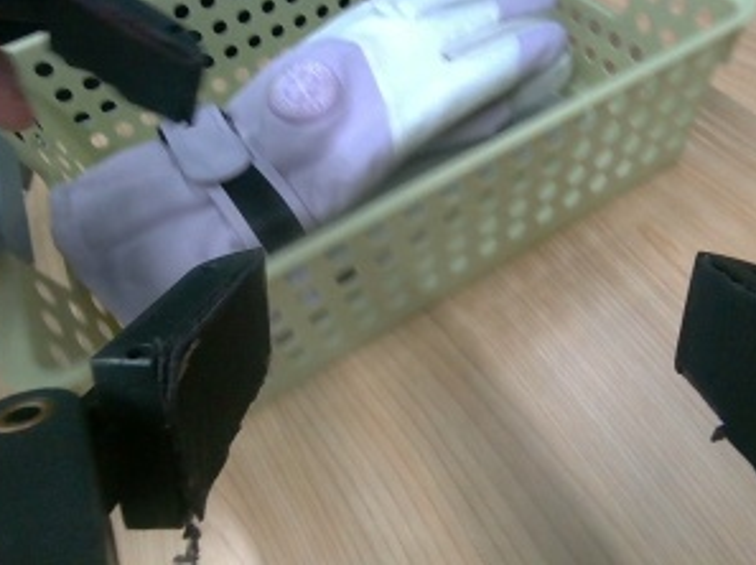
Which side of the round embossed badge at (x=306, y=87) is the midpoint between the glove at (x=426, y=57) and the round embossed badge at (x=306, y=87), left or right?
right

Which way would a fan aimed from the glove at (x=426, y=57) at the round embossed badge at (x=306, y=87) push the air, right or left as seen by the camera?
left

